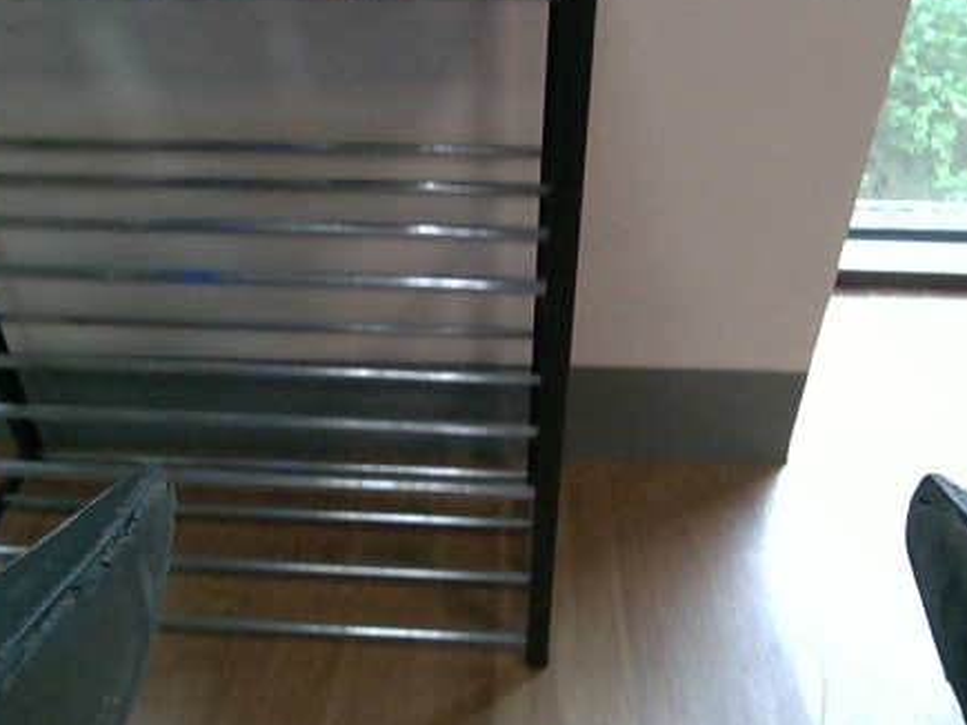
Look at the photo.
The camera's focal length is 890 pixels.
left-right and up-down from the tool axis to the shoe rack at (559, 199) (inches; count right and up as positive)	[1.5, -4.9]
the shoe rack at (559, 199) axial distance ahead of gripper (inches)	14.5
